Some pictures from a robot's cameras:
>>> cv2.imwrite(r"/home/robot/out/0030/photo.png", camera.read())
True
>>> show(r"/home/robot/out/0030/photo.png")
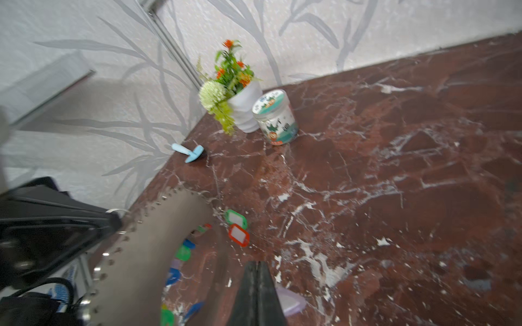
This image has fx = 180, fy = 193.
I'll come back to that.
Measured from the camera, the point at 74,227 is 16.0 centimetres away.
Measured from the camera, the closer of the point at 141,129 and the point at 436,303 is the point at 436,303.
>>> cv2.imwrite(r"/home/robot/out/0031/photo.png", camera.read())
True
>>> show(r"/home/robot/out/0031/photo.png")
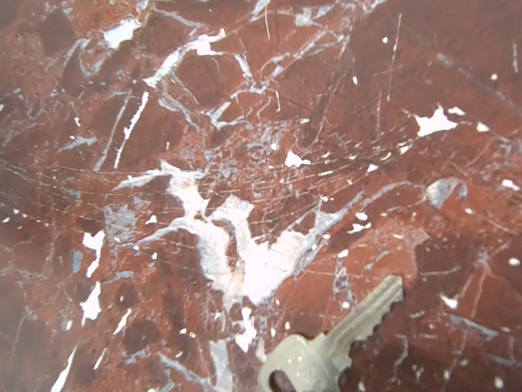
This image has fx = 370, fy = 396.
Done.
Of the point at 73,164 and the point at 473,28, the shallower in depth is the point at 473,28.
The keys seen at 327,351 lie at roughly 11.0 centimetres from the camera.
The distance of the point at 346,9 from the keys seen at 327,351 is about 12.1 centimetres.
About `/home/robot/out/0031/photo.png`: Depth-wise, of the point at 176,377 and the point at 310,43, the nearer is the point at 176,377.
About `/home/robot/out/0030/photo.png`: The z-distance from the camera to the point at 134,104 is 68.5 centimetres.
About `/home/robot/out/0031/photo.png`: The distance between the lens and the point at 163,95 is 17.0 centimetres.
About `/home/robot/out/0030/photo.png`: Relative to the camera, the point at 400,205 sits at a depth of 24.0 centimetres.
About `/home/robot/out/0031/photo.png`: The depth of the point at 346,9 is 14.7 centimetres.
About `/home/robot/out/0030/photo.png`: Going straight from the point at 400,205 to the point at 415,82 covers 25.0 centimetres.
